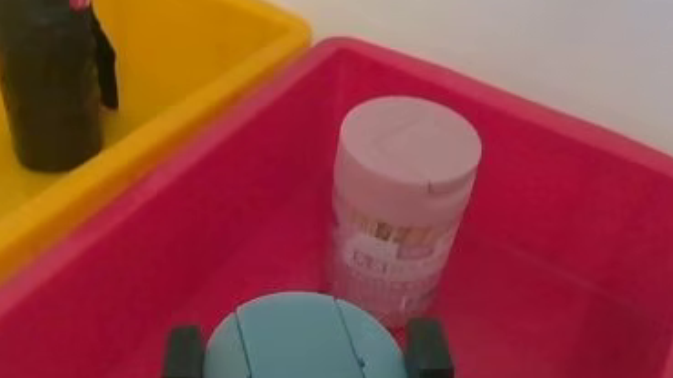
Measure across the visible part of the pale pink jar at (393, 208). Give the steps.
Real size ~ 4.5 cm
Edge pixels: (333, 193), (459, 224)
Apparent size = sqrt((459 - 333)**2 + (224 - 193)**2) = 130 px
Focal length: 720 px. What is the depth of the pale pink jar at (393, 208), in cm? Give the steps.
Distance = focal length * real size / apparent size = 720 * 4.5 / 130 = 24.9 cm
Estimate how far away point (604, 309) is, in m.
0.30
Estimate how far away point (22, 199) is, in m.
0.33
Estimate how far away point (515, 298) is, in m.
0.30
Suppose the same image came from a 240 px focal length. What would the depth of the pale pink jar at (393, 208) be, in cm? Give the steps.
Distance = focal length * real size / apparent size = 240 * 4.5 / 130 = 8.3 cm
